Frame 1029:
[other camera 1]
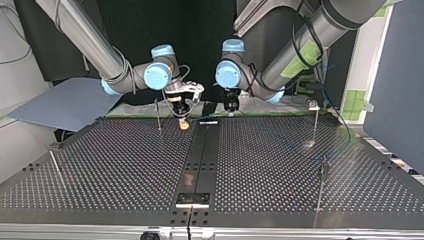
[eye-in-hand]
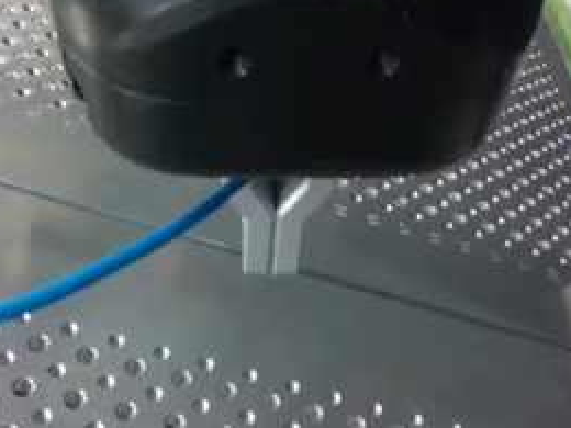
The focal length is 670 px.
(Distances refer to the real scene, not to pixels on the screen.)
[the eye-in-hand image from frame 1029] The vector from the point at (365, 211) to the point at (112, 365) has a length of 187 mm.
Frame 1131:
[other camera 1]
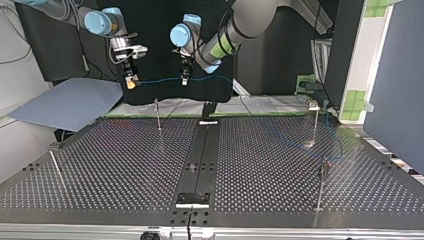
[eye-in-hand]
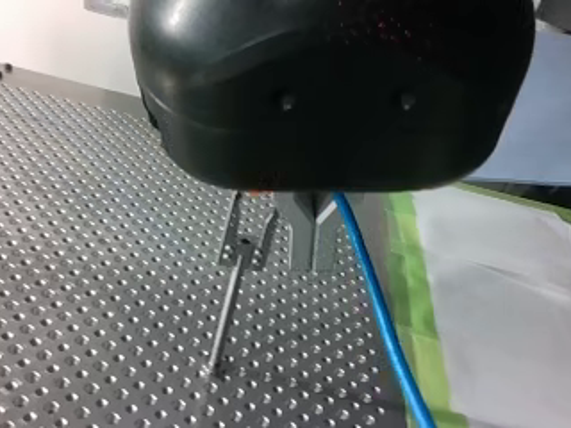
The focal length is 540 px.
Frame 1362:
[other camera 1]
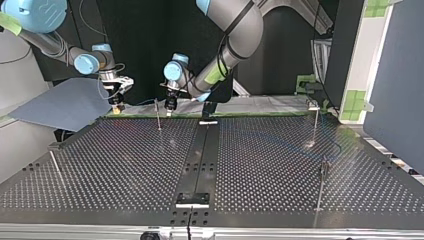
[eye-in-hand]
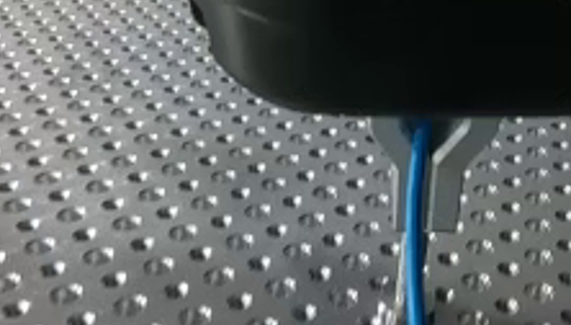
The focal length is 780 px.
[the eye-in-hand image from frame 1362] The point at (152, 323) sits 230 mm from the camera.
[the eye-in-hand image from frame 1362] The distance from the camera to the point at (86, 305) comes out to 237 mm.
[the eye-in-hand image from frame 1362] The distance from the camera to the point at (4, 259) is 260 mm.
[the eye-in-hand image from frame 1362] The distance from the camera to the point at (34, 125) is 338 mm.
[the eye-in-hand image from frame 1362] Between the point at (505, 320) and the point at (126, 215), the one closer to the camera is the point at (505, 320).
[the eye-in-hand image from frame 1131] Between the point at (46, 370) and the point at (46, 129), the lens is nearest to the point at (46, 370).
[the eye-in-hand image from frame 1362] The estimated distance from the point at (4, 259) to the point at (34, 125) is 92 mm.
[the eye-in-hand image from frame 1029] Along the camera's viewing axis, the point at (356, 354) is 322 mm out.
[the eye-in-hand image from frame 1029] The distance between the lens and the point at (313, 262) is 352 mm.
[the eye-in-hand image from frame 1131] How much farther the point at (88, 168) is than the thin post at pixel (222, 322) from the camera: 212 mm.
